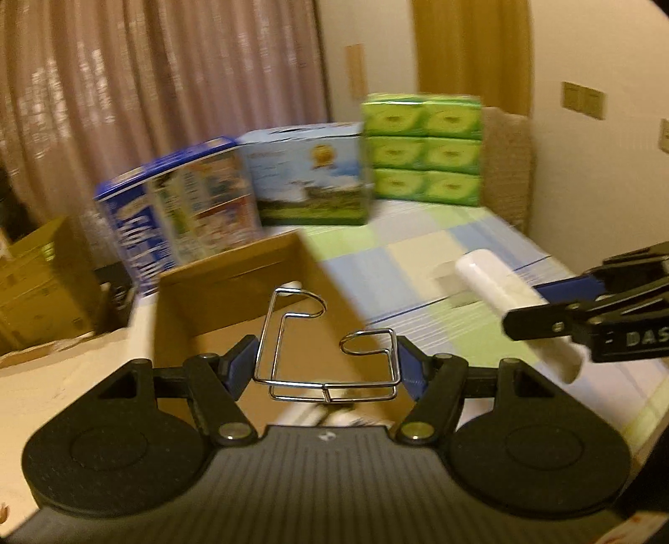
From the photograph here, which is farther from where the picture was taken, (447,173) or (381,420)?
(447,173)

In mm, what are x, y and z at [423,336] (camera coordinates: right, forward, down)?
(136, 420, 102)

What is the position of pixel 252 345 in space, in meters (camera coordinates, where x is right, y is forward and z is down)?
(-0.033, 0.131, 0.035)

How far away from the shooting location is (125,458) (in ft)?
0.141

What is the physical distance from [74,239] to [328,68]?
1.334 metres

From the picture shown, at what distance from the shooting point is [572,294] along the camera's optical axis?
167 mm

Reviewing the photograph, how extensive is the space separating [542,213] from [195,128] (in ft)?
5.070

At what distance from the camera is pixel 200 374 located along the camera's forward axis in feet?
0.283

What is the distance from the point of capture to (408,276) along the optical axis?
1.719 feet

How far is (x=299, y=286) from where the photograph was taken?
18.85 inches

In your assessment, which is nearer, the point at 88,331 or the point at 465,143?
the point at 465,143

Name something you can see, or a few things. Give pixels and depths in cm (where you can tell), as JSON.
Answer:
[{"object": "wire rack", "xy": [326, 386]}, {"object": "box", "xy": [234, 301], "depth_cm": 44.9}]

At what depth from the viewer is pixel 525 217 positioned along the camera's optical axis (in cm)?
96.9

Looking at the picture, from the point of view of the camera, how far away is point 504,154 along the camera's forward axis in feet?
2.729

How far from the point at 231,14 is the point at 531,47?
126.7 centimetres

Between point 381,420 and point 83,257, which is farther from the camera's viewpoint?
point 83,257

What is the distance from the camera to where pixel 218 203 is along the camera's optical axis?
21.69 inches

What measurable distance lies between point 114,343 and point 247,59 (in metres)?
1.312
